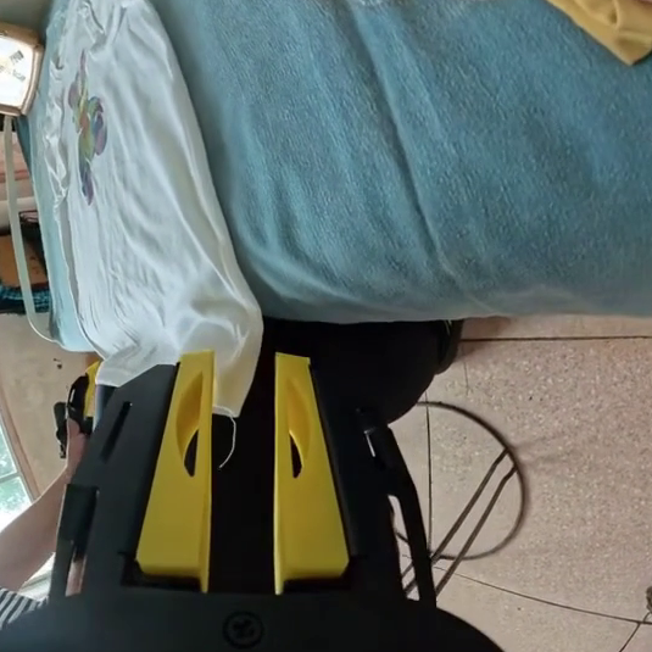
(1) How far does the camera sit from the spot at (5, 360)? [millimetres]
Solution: 2212 millimetres
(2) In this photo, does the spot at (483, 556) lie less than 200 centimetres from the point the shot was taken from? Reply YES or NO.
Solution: YES
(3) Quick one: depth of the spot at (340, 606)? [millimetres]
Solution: 44 millimetres
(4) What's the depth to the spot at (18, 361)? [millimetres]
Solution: 2288 millimetres
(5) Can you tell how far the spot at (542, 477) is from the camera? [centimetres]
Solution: 63.3 centimetres
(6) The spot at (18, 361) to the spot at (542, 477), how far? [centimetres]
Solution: 370.5 centimetres
